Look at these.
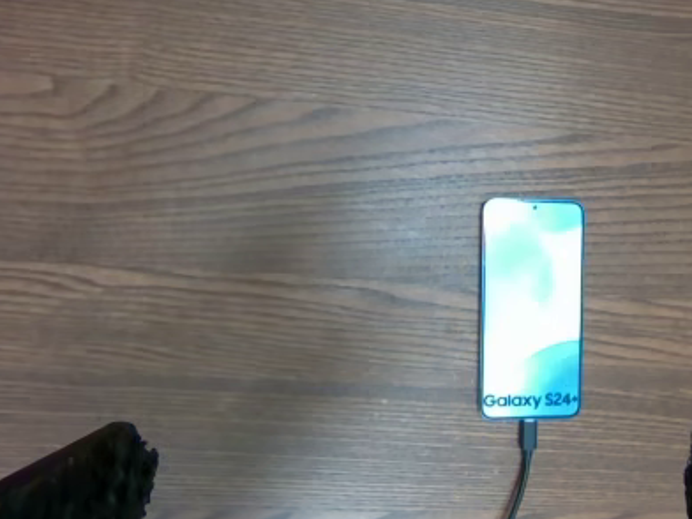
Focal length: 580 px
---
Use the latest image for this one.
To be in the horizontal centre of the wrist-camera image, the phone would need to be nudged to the left.
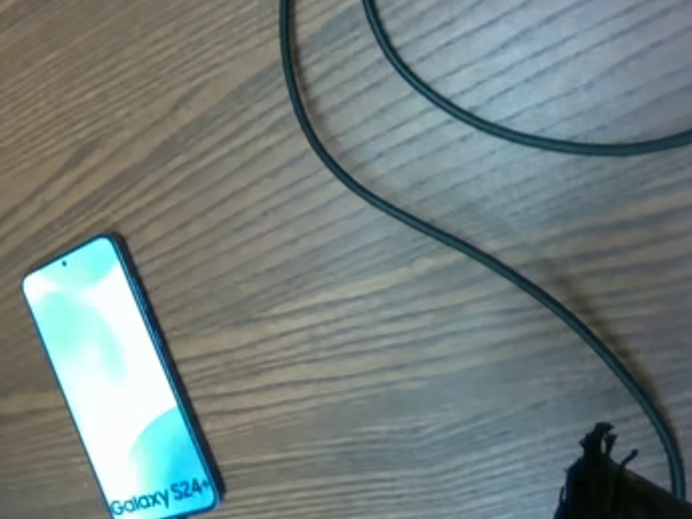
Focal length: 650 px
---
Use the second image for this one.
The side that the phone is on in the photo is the left.
